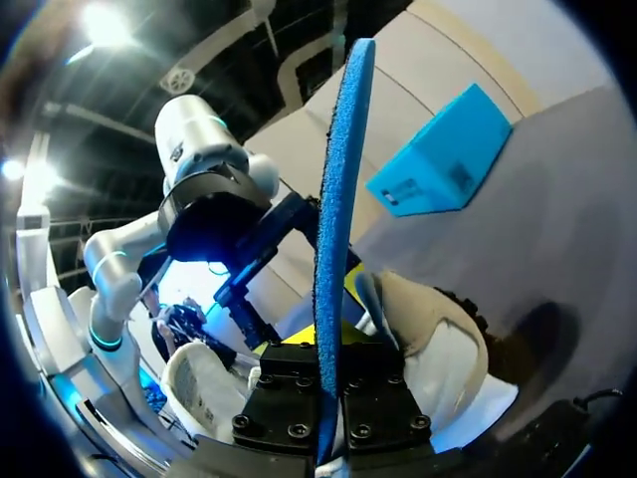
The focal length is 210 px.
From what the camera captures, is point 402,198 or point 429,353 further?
point 402,198

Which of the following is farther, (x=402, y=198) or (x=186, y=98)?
(x=402, y=198)

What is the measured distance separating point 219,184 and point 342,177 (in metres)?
0.097

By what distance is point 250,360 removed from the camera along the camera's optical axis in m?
1.420

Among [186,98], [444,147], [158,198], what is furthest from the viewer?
[158,198]

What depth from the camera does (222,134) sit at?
0.179 metres

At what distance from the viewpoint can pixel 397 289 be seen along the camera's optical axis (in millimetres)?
94

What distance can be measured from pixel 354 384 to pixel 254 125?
18.141 feet

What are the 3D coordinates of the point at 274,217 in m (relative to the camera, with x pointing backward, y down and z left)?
(-0.156, -0.021, 0.045)

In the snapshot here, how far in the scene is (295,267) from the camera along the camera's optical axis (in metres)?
1.922

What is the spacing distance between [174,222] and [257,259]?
0.262ft

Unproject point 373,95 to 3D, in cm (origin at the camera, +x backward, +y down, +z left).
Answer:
(-155.7, -138.8, -38.2)

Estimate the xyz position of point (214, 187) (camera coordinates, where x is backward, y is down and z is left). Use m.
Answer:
(-0.113, -0.036, 0.074)

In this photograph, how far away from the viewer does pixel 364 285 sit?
9.8 centimetres

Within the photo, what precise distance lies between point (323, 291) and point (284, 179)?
1.637m

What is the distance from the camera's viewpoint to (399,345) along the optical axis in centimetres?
8.4

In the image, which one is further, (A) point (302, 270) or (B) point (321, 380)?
(A) point (302, 270)

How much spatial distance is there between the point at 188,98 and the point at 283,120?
1756 mm

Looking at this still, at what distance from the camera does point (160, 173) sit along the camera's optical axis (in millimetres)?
3048

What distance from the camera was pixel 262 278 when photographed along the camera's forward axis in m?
2.012

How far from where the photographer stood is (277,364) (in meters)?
0.072

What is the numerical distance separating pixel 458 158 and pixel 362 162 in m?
1.619

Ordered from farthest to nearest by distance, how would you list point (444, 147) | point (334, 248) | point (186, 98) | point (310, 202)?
1. point (444, 147)
2. point (186, 98)
3. point (310, 202)
4. point (334, 248)
